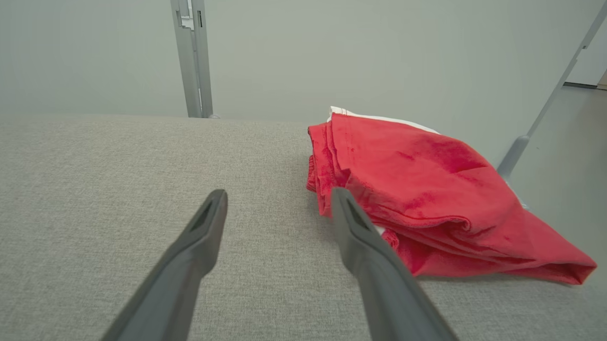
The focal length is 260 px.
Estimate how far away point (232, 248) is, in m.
0.212
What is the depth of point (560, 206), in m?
0.853
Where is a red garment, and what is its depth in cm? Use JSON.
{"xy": [428, 188], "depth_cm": 19.5}
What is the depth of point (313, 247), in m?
0.217
